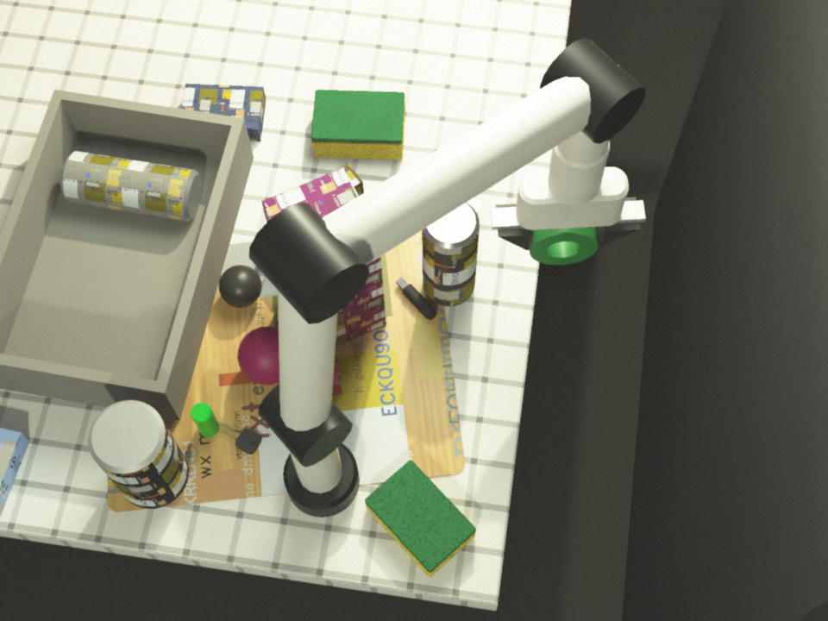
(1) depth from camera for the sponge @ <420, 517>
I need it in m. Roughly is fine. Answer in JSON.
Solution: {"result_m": 1.1}
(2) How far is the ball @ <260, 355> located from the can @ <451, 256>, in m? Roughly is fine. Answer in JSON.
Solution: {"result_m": 0.2}
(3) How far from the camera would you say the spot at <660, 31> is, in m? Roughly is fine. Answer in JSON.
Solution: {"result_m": 2.4}
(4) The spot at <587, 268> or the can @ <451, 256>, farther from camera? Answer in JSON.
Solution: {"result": "spot at <587, 268>"}
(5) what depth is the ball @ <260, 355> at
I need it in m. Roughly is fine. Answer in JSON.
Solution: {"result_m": 1.1}
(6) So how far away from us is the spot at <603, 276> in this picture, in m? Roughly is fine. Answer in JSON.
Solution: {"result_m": 2.2}
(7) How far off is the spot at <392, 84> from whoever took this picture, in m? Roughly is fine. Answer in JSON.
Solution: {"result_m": 1.3}
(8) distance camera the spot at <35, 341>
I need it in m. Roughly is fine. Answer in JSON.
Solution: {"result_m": 1.2}
